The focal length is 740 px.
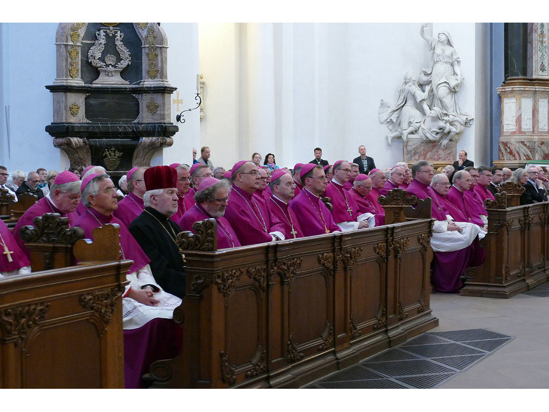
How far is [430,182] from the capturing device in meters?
9.40

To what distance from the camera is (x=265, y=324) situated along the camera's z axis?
466cm

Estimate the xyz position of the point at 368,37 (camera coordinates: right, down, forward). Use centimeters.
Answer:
(242, -434, 1905)

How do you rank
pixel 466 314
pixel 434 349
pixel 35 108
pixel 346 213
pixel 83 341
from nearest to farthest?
pixel 83 341
pixel 434 349
pixel 466 314
pixel 346 213
pixel 35 108

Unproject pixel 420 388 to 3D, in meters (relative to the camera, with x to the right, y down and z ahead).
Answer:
(0.98, 1.22, 4.95)

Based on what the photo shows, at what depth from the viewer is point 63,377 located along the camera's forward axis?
3346 mm

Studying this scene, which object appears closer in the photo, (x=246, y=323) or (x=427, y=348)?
(x=246, y=323)

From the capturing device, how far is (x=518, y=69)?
1677 centimetres

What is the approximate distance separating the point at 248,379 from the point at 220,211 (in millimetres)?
1340

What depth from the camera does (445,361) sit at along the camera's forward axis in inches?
225

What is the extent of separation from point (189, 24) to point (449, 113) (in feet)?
24.3

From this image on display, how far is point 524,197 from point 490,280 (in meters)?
2.38

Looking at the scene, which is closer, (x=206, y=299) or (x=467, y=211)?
(x=206, y=299)

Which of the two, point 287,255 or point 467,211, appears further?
point 467,211

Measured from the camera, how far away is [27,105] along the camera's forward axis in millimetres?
11445

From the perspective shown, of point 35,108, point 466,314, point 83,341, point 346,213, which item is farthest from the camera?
point 35,108

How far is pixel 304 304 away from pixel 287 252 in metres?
0.46

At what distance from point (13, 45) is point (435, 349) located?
8.42m

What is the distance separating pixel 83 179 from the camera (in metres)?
4.99

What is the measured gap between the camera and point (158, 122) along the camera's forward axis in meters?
11.2

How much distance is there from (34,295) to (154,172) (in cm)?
203

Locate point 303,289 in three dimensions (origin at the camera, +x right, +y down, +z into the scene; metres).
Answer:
(0.20, 0.57, 5.09)

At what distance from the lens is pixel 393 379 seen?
520 centimetres
